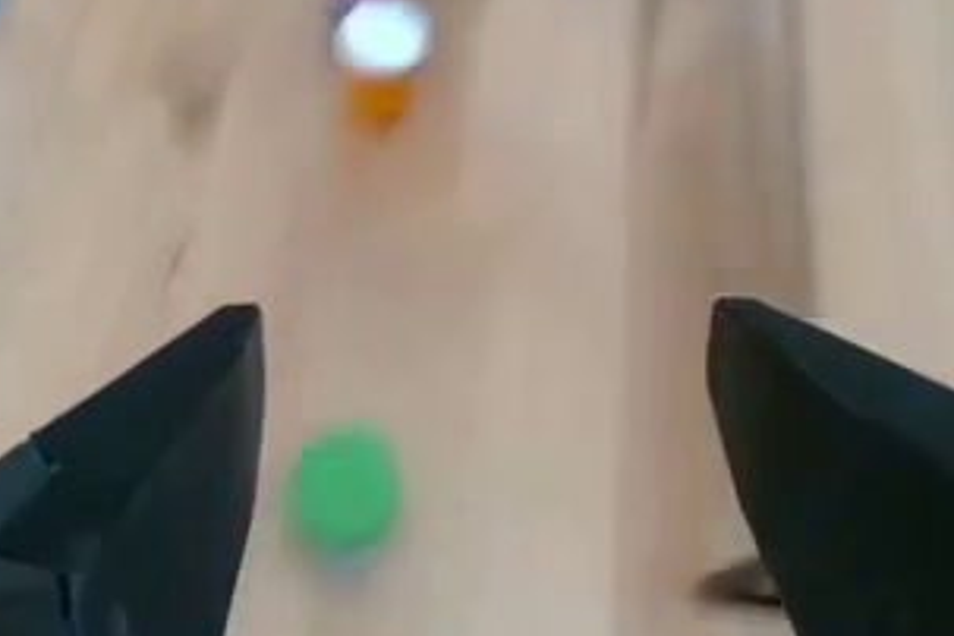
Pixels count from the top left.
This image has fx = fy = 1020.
| the green cap near x=344, y=480 depth (from camera) | 404mm. |
| the green cap near x=344, y=480 grasp width | 42mm. |
| Distance (the white cap near x=385, y=26, the green cap near x=344, y=480) | 245mm. |
